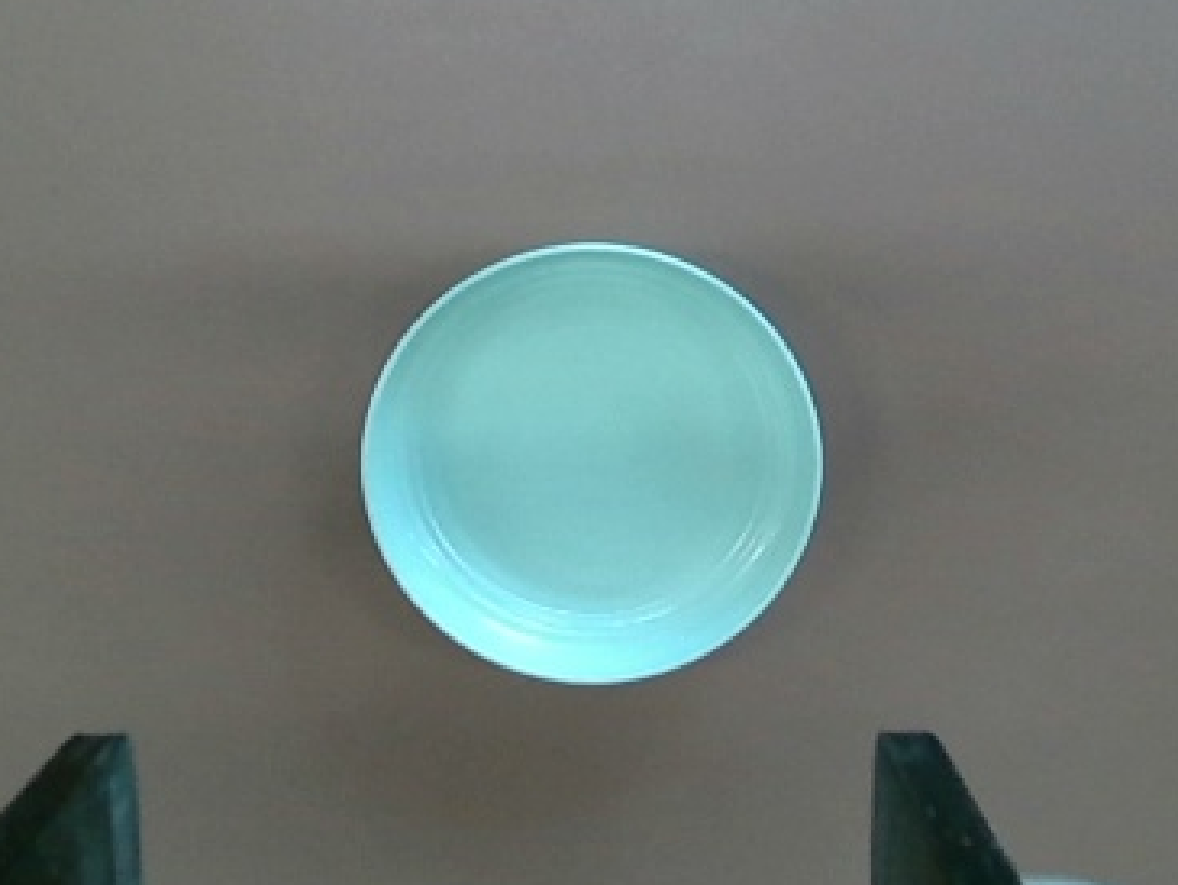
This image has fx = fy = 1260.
To fit around the plate, the fingers should spread 8 inches.
Seen from the camera, the plate lies at a depth of 22 inches.
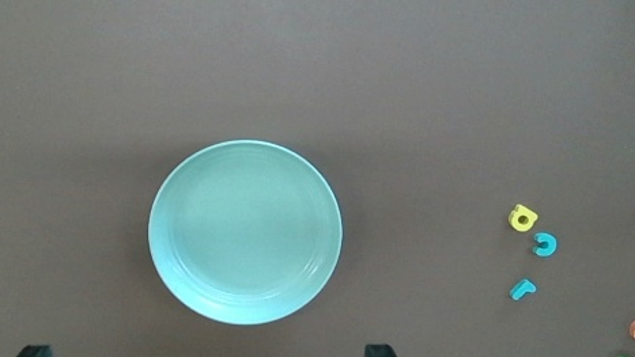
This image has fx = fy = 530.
Seen from the camera, the plate lies at a depth of 22 inches.
